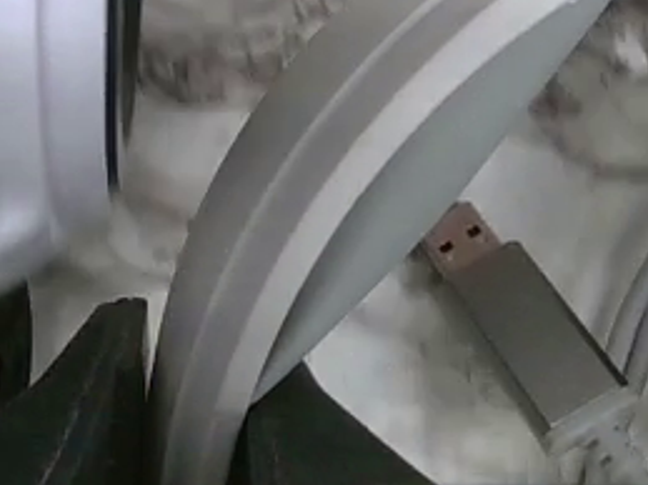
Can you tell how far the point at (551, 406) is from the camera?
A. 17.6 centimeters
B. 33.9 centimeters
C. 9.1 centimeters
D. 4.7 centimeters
A
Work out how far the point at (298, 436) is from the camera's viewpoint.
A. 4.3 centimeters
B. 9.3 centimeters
B
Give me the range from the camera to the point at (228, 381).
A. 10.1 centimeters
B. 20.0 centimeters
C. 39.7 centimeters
A
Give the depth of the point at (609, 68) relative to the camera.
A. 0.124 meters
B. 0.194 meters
B
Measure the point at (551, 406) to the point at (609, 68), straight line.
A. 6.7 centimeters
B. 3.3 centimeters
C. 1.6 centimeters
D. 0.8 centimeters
A
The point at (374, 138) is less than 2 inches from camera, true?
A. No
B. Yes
A
